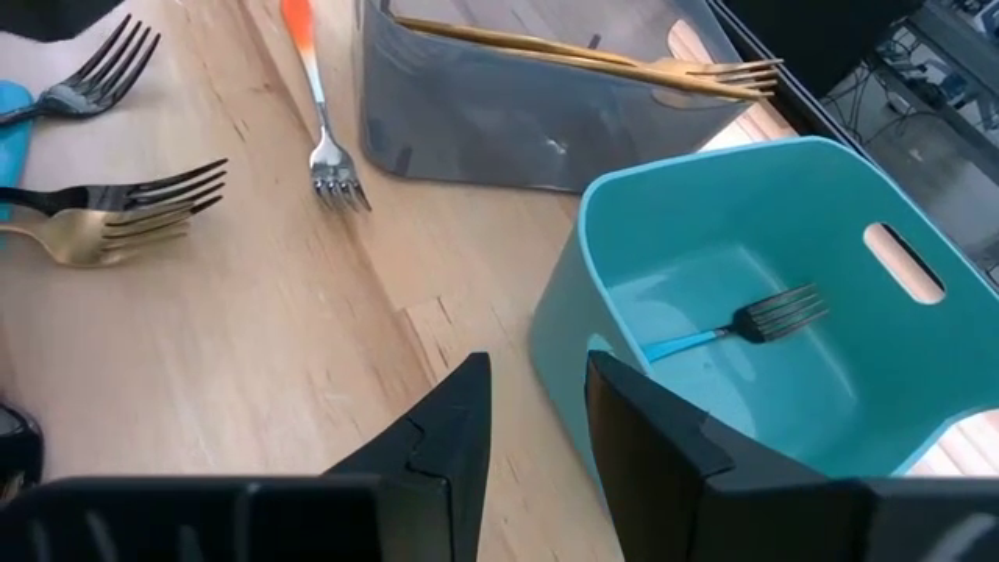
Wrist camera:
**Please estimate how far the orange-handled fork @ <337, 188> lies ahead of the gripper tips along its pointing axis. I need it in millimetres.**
about 144 millimetres

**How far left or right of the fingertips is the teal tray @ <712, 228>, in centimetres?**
11 centimetres right

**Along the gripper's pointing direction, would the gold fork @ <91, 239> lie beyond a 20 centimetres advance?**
no

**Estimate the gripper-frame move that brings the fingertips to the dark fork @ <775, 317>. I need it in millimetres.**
144 millimetres right / 60 millimetres down / 160 millimetres forward

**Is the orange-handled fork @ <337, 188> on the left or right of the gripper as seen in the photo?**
left

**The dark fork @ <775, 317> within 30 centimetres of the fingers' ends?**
yes

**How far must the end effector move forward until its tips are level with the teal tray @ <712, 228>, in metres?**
about 0.17 metres

